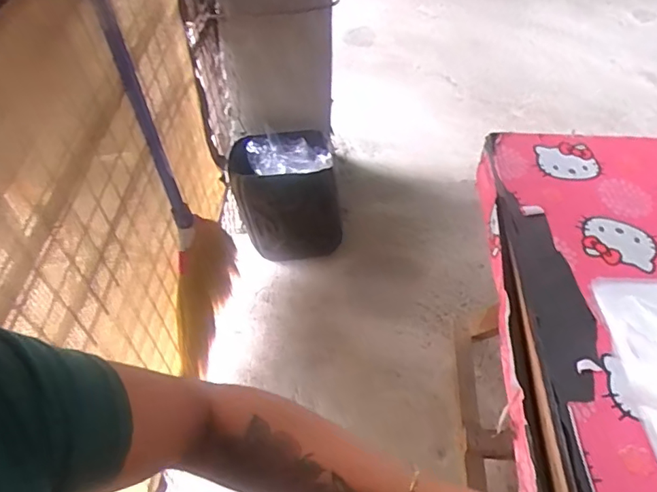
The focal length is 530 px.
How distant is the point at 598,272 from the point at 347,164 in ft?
5.065

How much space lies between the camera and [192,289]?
47.17 inches

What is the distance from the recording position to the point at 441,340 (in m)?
1.526

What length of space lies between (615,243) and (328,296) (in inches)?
44.17

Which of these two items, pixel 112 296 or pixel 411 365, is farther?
pixel 411 365

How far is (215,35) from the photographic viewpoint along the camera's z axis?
1.366m

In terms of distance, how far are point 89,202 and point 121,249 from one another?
0.144 metres

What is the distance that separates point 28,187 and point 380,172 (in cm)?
149.3

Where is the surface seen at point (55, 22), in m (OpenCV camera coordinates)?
(-0.341, -0.280, 0.659)

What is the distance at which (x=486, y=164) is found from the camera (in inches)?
28.44

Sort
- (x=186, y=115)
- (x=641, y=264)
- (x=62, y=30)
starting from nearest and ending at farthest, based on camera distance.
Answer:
1. (x=641, y=264)
2. (x=62, y=30)
3. (x=186, y=115)

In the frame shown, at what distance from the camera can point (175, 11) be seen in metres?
1.038

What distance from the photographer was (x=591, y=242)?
60.7cm

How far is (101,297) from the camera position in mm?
832

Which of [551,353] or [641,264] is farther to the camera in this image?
[641,264]

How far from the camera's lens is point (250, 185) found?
146.1 cm

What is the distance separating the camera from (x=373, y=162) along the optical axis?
6.685 ft

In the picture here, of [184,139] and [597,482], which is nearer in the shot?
[597,482]

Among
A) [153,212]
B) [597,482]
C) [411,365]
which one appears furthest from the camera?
[411,365]

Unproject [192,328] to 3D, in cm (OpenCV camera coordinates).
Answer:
(-31.6, 19.1, 122.1)

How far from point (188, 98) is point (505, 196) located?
803 mm

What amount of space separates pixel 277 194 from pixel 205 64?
1.301 ft

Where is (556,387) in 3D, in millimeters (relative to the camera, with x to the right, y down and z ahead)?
(211, 131, 488)
